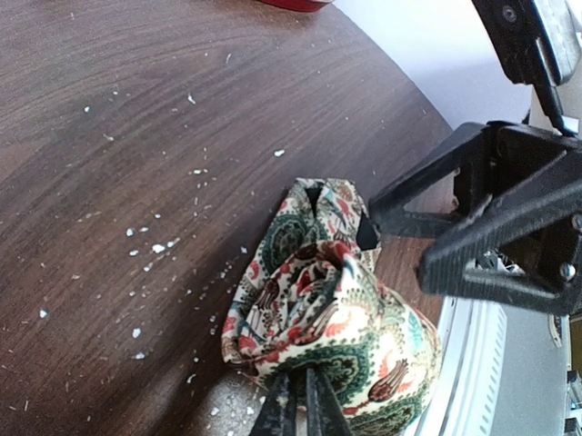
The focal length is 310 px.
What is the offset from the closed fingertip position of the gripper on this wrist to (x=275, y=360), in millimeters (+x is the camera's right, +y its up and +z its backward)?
(-8, 12, 7)

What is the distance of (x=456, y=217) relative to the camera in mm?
149

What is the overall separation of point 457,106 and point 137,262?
20.16 inches

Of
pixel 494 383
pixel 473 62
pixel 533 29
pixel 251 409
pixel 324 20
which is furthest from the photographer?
pixel 473 62

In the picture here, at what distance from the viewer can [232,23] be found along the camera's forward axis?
0.772 feet

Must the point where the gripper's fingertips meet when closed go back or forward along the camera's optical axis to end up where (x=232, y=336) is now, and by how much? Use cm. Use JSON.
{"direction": "forward", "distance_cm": 2.6}

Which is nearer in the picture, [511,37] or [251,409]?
[511,37]

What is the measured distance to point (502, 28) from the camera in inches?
3.60

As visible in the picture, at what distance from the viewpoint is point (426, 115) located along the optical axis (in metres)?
0.40

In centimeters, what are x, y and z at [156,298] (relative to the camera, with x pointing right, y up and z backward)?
(-6.3, -3.1, -12.2)

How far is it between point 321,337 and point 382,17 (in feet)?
1.71

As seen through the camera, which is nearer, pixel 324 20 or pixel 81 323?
pixel 81 323

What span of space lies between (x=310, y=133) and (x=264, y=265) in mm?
121

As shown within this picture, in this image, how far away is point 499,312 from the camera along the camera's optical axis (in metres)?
0.29

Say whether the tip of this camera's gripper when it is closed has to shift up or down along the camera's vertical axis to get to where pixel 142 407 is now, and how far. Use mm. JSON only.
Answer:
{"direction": "down", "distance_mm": 21}

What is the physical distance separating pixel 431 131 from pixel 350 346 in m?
0.38

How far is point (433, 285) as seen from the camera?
9.1 centimetres

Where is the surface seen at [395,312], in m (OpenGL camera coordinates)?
(0.032, -0.029, -0.096)

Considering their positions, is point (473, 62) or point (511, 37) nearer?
point (511, 37)

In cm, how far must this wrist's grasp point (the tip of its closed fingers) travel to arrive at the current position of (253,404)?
4.9

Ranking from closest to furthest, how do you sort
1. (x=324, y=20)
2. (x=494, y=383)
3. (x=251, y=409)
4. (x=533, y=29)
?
(x=533, y=29) < (x=251, y=409) < (x=494, y=383) < (x=324, y=20)

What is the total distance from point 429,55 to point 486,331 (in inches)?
16.45

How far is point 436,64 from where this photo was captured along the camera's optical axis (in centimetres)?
41.9

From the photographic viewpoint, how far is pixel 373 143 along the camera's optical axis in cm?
27.5

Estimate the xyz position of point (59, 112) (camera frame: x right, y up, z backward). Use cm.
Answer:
(-12.9, 6.2, -12.2)

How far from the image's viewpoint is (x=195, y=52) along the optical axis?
0.640ft

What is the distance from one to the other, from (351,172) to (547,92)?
0.16 meters
